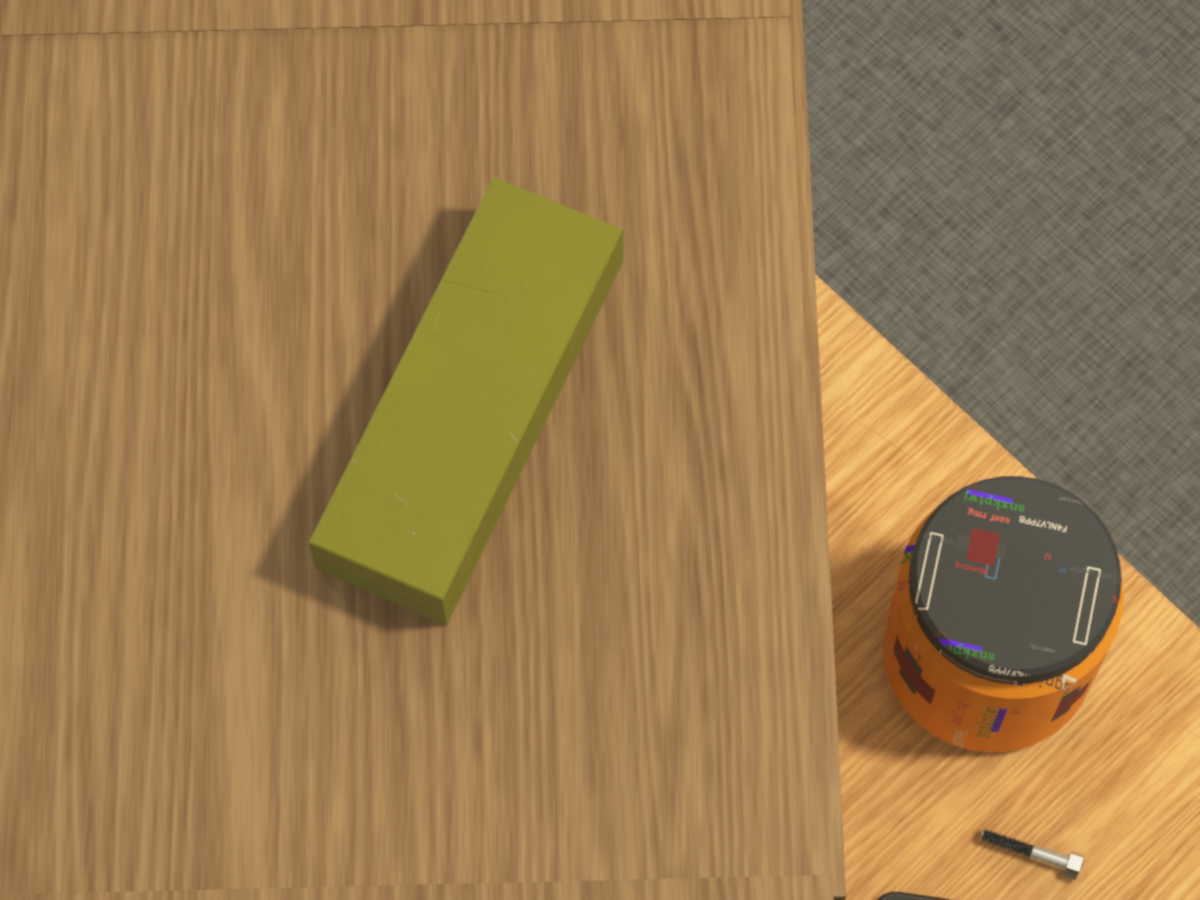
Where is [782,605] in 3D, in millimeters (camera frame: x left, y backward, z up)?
(-50, -891, -43)

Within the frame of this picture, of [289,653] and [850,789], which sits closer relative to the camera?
[289,653]

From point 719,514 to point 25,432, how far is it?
0.20 meters

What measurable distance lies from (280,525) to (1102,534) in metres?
0.39

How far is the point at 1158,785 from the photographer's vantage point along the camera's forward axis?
1.25 meters

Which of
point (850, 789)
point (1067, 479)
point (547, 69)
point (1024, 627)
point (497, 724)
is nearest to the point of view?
point (497, 724)

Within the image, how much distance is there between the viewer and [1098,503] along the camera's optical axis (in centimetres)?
201.7

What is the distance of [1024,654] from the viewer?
1.17 m

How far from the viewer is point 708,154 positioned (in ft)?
3.08

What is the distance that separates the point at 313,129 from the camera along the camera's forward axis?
943mm

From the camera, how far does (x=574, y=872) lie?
865 millimetres

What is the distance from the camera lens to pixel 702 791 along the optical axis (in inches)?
34.36

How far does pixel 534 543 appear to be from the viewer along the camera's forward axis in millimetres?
898

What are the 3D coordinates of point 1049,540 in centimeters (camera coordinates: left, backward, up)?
(-16.4, -118.1, -3.3)

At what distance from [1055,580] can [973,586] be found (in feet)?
0.10

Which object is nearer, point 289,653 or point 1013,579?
point 289,653

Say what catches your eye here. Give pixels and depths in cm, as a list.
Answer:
- block (468, 401): 88.7 cm

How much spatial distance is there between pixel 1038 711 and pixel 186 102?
1.415 ft
